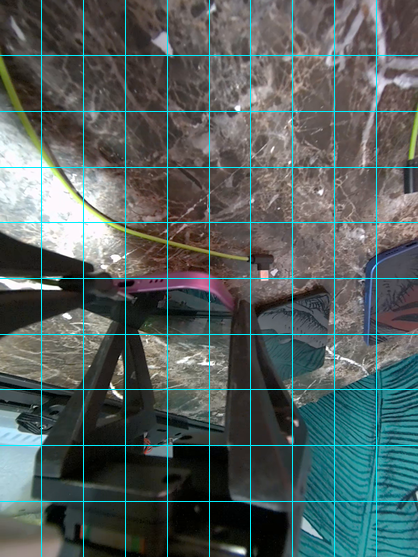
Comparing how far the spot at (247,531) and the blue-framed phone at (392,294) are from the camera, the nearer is the spot at (247,531).
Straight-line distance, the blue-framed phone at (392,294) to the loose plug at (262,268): 0.151 m.
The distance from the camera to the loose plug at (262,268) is 0.176 m.
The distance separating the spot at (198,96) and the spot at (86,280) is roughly 0.099 m.
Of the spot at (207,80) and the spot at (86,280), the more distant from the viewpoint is the spot at (207,80).
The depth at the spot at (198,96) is 0.114 m.
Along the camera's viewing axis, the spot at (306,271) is 0.201 m out.
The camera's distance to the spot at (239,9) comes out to 0.098 m.
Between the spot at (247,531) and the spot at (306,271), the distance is 0.167 m.
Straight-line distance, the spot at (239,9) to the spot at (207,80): 0.026 m.
